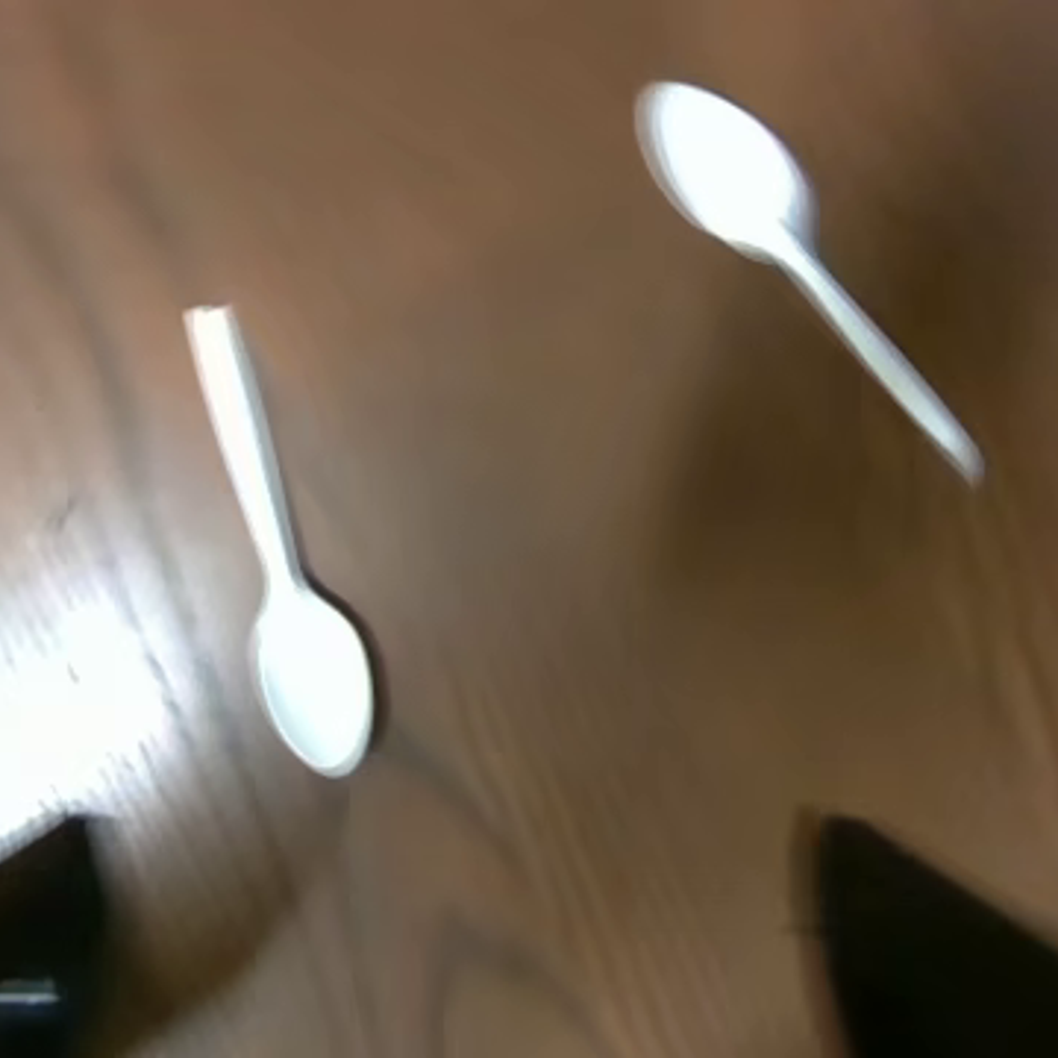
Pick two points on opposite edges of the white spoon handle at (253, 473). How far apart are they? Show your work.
Physical size ≈ 10.2 cm
Edge pixels: (208, 308), (285, 586)
Size in the image = sqrt((285 - 208)^2 + (586 - 308)^2) = 288 px
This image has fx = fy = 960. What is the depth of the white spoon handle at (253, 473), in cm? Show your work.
Depth = focal length * physical size / size in the image = 960 * 10.2 / 288 = 34.0 cm
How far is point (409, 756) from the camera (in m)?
0.349
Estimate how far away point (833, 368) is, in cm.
34.9
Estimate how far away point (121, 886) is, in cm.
34.7
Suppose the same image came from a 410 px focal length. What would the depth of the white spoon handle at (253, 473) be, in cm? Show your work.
Depth = focal length * physical size / size in the image = 410 * 10.2 / 288 = 14.5 cm
